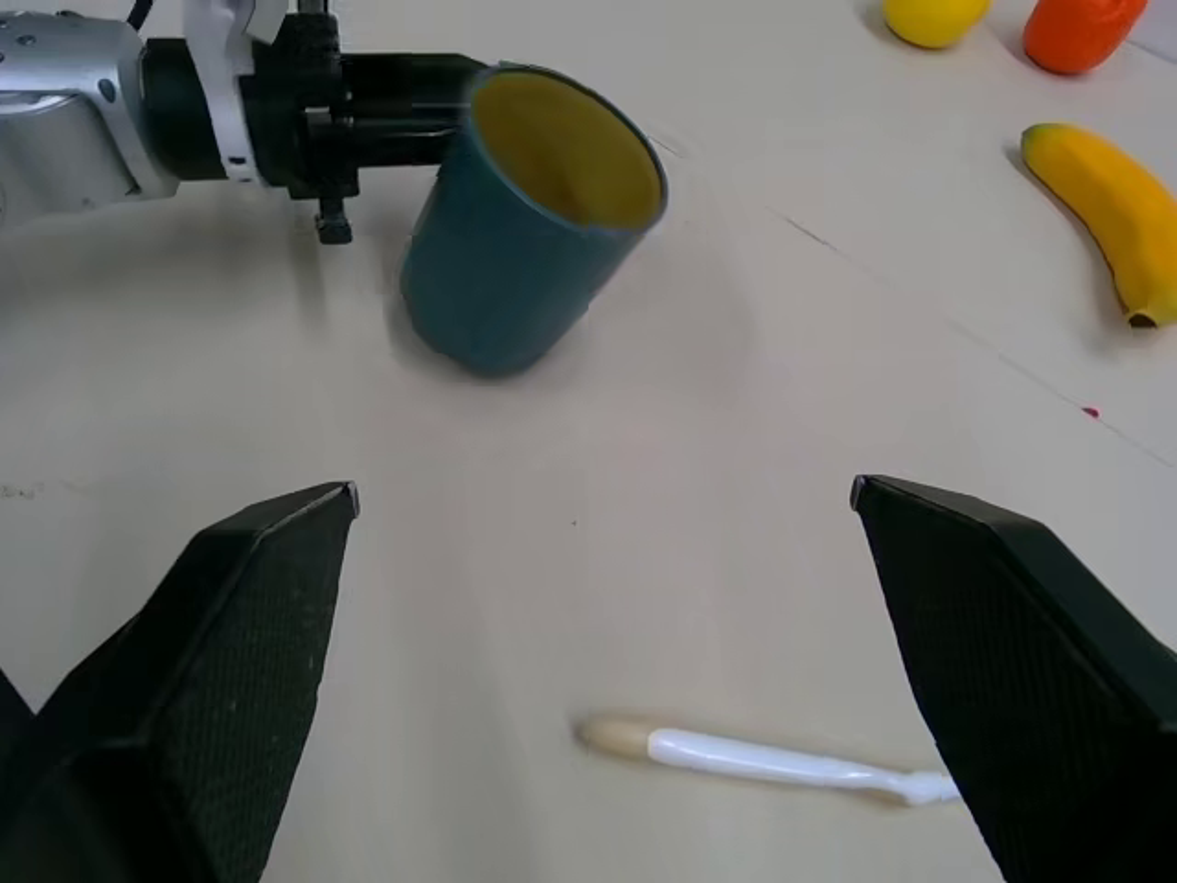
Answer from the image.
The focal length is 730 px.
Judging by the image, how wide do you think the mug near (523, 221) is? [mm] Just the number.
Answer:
70
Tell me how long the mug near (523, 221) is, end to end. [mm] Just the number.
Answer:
116
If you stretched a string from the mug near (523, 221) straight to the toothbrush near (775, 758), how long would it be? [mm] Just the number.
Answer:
205
